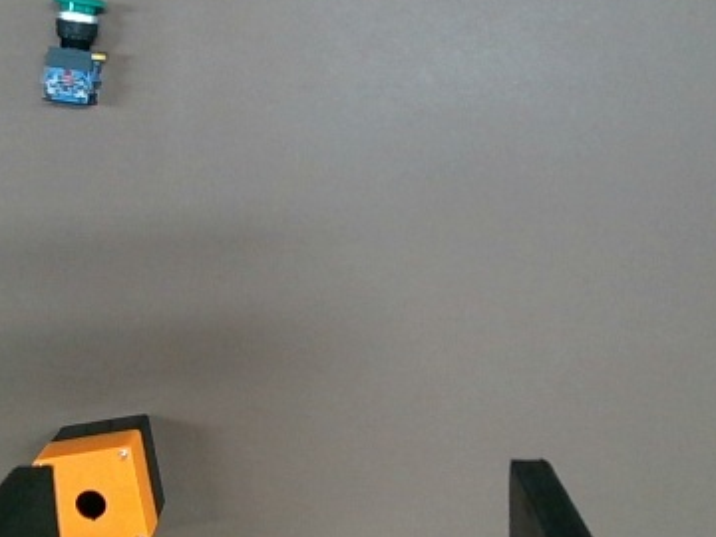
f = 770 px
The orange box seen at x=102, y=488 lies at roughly 56 cm from the camera.
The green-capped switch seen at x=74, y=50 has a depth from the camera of 54 cm.
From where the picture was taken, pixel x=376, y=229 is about 60 cm away.
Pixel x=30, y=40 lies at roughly 56 cm from the camera.
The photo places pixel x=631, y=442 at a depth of 64 cm.
